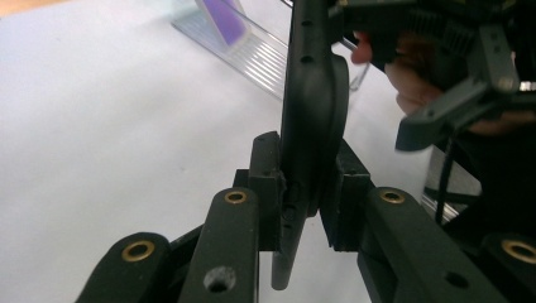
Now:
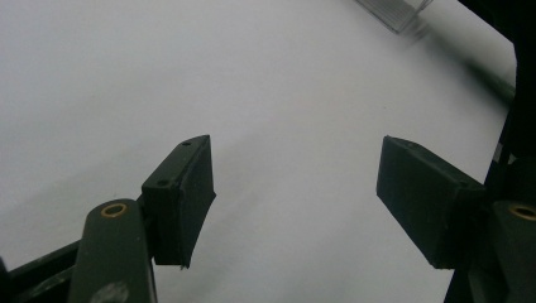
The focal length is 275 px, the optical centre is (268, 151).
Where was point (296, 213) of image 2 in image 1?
out of view
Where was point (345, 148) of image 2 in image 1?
hidden
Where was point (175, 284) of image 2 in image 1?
out of view
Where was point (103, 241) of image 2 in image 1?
on the gripper
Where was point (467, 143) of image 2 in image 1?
hidden
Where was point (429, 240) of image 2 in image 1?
on the gripper
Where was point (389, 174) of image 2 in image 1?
on the gripper
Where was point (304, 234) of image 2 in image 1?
out of view
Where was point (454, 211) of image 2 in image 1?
on the gripper
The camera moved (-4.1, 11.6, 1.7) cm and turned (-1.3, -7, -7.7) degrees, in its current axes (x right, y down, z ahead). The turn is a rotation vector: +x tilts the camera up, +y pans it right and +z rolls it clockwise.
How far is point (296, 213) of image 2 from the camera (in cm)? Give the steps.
Match in image 1: out of view, so can't triangulate
Depth by eye ≈ 17.7 cm
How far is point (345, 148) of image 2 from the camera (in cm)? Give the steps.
Match in image 1: hidden, so can't triangulate
Depth by eye ≈ 21.8 cm
